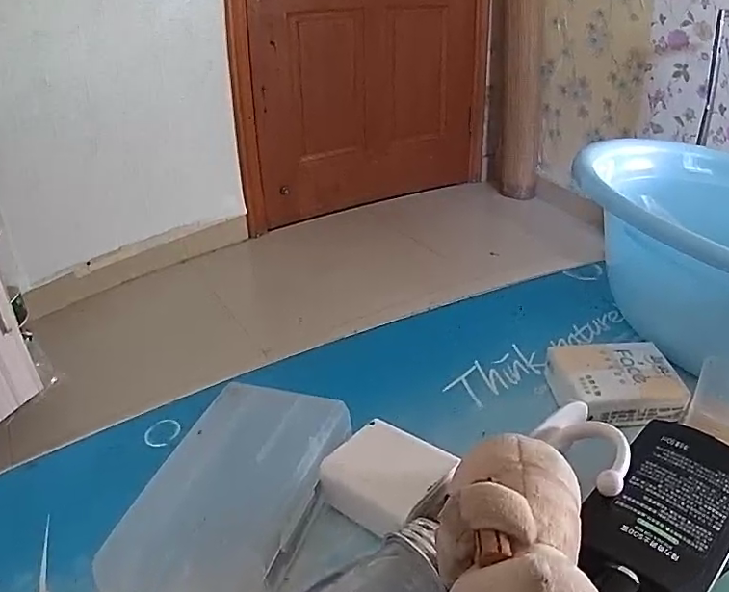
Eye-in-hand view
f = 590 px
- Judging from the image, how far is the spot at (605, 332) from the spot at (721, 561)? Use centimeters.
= 18.8
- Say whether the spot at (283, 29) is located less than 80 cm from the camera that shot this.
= no
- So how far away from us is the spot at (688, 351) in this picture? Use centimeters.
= 28.0
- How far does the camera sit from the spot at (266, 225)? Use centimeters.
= 180.7
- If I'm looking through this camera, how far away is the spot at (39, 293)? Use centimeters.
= 146.7
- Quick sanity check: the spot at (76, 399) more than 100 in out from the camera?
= no
